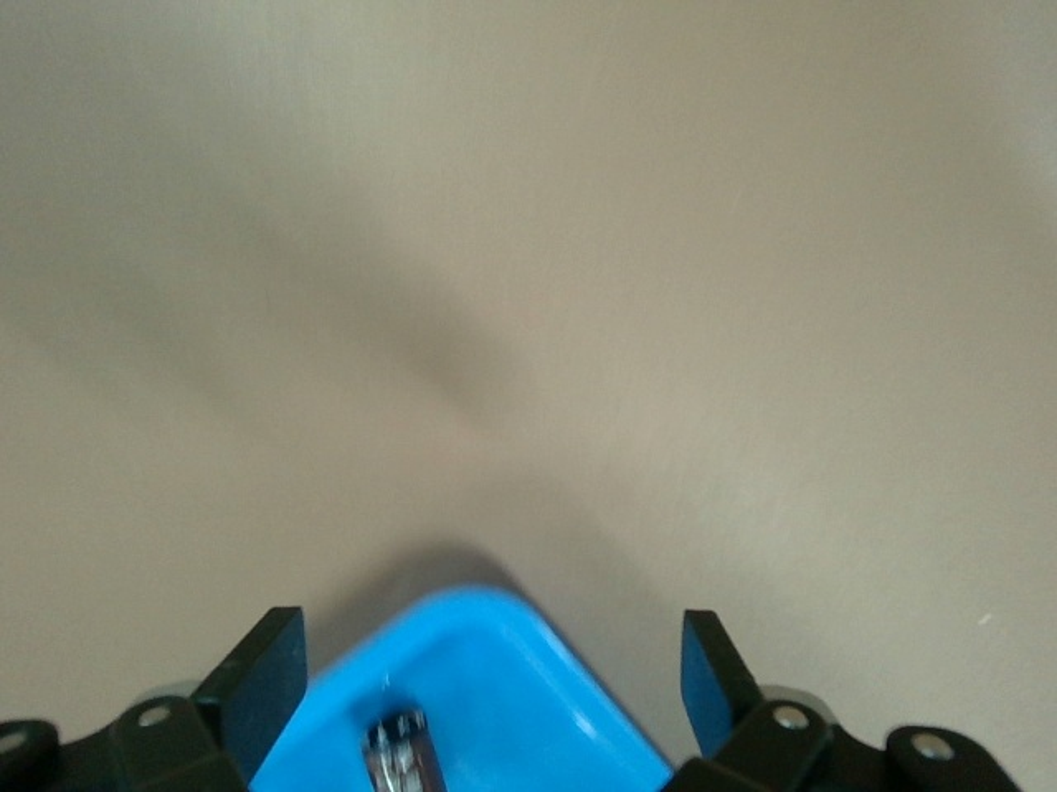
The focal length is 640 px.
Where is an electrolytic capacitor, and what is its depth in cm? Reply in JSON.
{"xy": [398, 746], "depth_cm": 25.3}
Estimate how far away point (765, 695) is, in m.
0.116
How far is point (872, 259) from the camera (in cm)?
26.7
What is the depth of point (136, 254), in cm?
24.6
